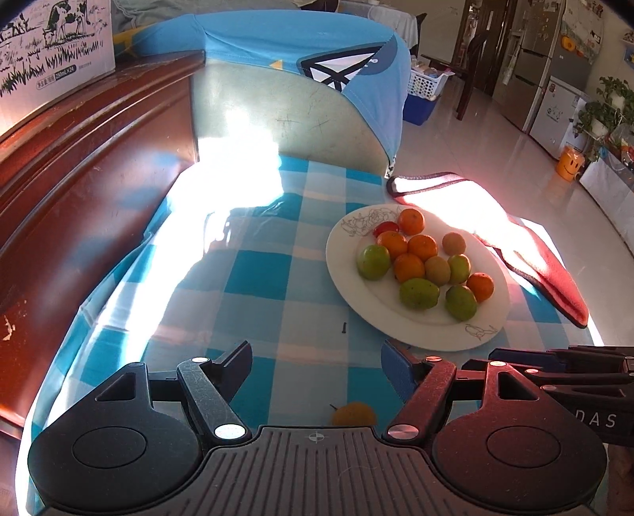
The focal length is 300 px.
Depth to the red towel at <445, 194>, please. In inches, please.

15.0 in

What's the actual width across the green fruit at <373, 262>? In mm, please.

30 mm

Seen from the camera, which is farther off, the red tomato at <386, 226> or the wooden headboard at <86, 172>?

the red tomato

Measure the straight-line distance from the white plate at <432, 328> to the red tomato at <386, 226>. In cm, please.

12.5 cm

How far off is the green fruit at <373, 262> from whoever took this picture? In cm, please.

26.7 cm

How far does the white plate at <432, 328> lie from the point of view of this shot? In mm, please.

241 mm

